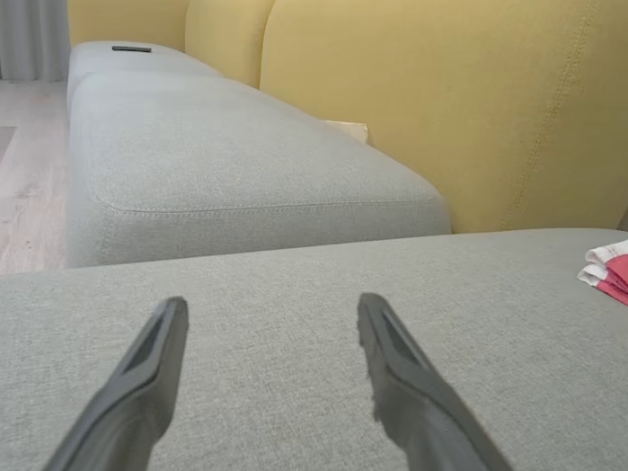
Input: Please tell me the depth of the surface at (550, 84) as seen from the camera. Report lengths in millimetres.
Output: I'd say 649 millimetres.
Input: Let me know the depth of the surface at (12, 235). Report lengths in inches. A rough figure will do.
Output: 42 inches, roughly.
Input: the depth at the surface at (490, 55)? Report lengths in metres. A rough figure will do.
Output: I'd say 0.72 metres.
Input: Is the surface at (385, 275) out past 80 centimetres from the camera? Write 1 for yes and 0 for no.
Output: 0
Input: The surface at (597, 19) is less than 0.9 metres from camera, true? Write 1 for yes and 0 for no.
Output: 1
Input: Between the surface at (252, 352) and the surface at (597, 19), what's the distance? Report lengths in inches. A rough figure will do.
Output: I'd say 26 inches.
